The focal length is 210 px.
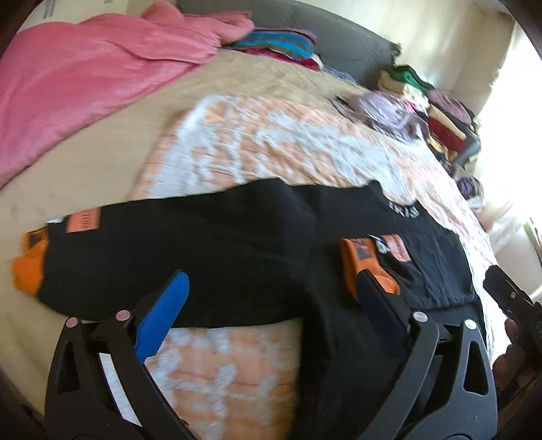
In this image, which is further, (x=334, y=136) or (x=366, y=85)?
(x=366, y=85)

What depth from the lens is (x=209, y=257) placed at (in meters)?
0.181

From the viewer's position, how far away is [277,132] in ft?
1.296

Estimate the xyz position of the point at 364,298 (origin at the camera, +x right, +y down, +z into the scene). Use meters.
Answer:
(0.049, 0.043, 0.095)

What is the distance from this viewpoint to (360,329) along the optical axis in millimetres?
161

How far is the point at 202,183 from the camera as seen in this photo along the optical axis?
9.95 inches

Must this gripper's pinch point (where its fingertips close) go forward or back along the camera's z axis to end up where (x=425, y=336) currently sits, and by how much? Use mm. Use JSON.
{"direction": "back", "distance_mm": 81}

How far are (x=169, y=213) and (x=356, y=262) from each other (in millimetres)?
203

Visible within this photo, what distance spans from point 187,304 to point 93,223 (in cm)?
14.2

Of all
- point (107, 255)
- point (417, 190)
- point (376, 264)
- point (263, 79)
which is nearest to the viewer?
point (107, 255)

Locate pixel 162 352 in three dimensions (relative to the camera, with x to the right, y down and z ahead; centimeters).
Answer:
(-8.8, 11.2, 12.5)

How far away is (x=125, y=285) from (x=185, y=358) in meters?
0.081

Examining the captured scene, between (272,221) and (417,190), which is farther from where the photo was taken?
(417,190)

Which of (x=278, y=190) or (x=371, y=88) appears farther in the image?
(x=371, y=88)

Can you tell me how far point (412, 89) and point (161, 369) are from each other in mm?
2031

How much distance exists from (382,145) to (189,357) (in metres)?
0.673

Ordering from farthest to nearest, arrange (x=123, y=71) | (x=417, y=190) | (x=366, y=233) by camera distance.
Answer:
(x=417, y=190) → (x=123, y=71) → (x=366, y=233)

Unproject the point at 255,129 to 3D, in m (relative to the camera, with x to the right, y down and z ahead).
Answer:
(-0.029, -0.167, 0.380)

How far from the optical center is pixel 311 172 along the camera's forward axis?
333 mm

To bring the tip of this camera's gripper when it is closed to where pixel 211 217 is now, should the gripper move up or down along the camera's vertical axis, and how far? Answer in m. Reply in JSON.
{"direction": "up", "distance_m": 0.033}

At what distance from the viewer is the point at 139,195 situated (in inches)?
8.54

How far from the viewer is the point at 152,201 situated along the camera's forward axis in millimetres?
205

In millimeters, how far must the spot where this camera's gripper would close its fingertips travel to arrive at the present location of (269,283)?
53

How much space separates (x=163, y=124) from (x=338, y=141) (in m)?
0.382

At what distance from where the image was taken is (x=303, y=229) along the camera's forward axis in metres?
0.219

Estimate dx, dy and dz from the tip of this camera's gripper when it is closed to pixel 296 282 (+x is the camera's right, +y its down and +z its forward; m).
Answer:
(0.024, 0.026, 0.051)

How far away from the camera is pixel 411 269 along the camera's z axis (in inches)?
8.99
